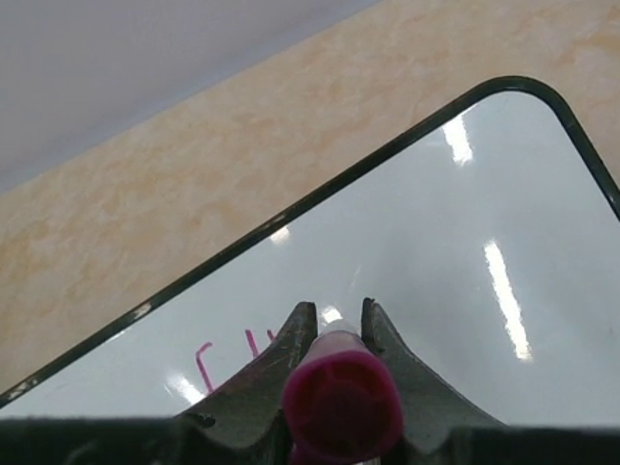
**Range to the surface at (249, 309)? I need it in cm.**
Approximately 23.8 centimeters.

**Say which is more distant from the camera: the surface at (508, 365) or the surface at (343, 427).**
The surface at (508, 365).

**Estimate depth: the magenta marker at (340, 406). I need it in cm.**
Approximately 7.1 centimeters.

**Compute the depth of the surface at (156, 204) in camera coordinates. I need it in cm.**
Approximately 56.0 centimeters.

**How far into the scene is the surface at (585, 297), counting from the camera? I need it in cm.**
Approximately 20.4 centimeters.

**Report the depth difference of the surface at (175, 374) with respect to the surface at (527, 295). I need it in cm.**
Approximately 4.0 centimeters.

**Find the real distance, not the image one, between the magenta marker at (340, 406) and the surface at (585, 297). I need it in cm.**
Approximately 16.8 centimeters.

